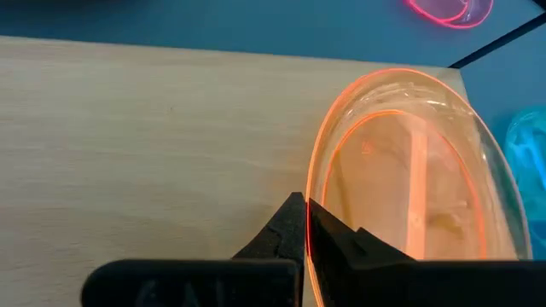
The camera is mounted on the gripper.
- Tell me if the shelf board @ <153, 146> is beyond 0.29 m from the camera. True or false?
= false
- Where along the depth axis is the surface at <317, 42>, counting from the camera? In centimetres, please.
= 21.4
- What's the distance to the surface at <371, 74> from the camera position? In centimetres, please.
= 14.9
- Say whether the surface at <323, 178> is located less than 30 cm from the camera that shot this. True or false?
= true
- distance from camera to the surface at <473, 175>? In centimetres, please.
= 16.7
